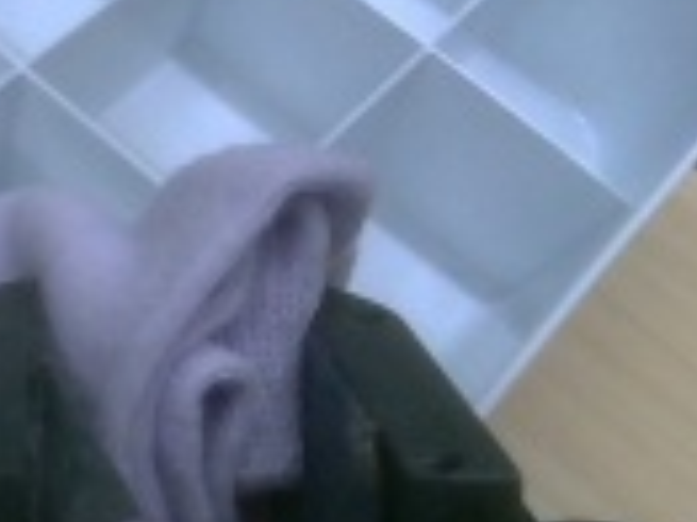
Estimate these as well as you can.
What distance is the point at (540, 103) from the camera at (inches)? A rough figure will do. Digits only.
15

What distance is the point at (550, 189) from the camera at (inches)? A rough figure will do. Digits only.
12

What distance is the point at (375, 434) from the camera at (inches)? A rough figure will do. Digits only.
3

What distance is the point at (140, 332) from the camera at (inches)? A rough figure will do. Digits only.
3

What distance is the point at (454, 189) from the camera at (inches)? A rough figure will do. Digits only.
13

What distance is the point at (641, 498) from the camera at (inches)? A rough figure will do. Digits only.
13

